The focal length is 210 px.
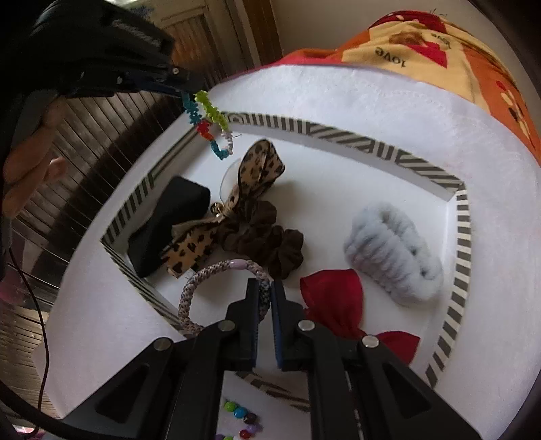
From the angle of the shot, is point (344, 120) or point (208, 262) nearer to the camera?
point (208, 262)

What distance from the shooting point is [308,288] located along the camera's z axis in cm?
13.6

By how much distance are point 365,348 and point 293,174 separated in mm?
179

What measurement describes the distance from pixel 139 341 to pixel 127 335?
18mm

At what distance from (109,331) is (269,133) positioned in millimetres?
305

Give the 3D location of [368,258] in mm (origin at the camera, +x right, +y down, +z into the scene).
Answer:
(73, 19, 128)

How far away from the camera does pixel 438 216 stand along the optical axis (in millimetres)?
152

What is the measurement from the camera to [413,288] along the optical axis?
0.10m

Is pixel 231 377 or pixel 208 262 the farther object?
pixel 208 262

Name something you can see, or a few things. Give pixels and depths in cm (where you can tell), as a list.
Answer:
- striped-rim tray (462, 237)
- braided hair tie (223, 288)
- leopard-print bow (257, 166): 17.0 cm
- white-covered bench (338, 102): 21.7 cm

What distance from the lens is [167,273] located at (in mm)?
185

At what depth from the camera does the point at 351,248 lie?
140 millimetres

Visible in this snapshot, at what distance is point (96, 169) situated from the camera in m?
0.30

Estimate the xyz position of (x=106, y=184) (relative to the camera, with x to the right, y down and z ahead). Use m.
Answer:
(-0.328, -0.098, 0.338)

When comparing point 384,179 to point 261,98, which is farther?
point 261,98

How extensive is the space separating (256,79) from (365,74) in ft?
0.58

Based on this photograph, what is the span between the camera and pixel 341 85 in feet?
0.71

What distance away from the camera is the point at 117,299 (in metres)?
0.18
